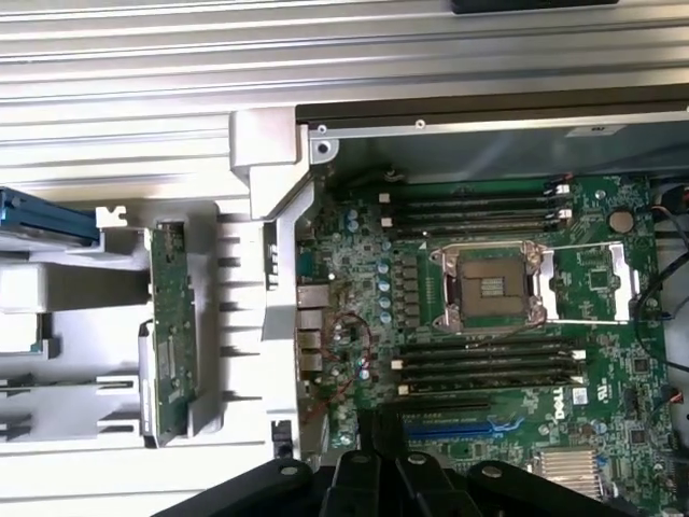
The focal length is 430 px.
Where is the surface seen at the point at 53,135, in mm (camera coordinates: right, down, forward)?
(-273, -121, 394)

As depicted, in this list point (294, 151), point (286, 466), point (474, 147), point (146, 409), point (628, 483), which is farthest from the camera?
point (628, 483)

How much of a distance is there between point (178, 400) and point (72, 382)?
0.11 metres

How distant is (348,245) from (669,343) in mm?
294

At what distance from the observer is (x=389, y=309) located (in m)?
0.36

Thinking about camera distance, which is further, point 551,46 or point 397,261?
point 551,46

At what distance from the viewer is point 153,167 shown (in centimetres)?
39.0

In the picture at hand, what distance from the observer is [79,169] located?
392 millimetres

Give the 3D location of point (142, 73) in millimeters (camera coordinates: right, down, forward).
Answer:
(-190, -179, 396)

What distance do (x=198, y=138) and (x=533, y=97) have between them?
29.3 centimetres

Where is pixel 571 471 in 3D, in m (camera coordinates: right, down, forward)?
(0.188, 0.171, 0.346)

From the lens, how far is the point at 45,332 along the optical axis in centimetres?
37.3

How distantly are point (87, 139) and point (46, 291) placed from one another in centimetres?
21.5

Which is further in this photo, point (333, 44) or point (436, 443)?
point (333, 44)

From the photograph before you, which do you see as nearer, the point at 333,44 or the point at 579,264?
the point at 579,264

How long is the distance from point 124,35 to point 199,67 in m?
0.08

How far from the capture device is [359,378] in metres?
0.36

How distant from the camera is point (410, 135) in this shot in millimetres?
216

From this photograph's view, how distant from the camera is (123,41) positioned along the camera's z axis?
398 millimetres

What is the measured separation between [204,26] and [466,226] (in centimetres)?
30.9

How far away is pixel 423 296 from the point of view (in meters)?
0.36

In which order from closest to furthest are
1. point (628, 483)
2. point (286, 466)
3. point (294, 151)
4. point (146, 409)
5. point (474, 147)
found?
point (286, 466)
point (294, 151)
point (474, 147)
point (146, 409)
point (628, 483)

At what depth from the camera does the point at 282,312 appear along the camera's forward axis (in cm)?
22.2
